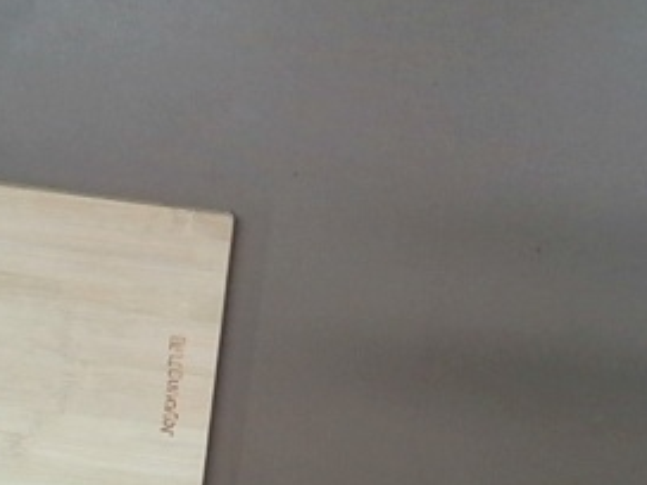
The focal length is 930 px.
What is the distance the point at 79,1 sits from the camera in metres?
0.575

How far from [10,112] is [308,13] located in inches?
7.92

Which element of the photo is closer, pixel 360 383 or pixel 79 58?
pixel 79 58

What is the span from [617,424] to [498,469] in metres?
0.086

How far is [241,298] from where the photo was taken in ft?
2.006

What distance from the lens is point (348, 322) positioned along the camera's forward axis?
0.617m

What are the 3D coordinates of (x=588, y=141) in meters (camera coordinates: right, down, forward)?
(0.169, -0.065, 0.600)

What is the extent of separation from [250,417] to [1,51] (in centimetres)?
29.1

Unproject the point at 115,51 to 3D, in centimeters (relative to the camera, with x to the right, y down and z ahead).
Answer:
(-13.3, -12.2, 58.2)

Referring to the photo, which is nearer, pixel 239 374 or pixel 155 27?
pixel 155 27

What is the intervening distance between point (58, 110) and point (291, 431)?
0.264 metres

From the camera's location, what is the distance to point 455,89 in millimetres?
592

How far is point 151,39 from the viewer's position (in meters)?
0.581

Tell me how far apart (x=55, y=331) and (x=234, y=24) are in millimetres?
231

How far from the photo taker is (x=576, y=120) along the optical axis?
1.960 feet

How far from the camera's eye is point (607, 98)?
0.596 metres

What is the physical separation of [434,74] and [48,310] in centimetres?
29.2

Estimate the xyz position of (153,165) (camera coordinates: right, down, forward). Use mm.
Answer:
(-111, -50, 595)

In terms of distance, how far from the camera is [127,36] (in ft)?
1.903

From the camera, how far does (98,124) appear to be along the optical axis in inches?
23.19
